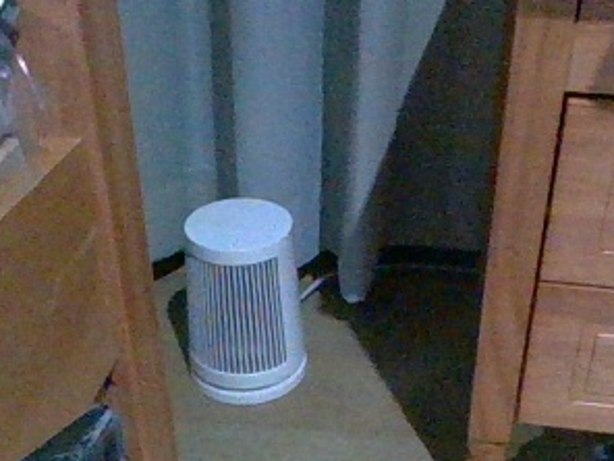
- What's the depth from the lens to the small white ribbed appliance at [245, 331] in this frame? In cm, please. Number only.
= 83.9
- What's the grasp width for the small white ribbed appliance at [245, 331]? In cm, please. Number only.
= 11.0
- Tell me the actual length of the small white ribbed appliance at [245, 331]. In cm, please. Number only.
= 21.2
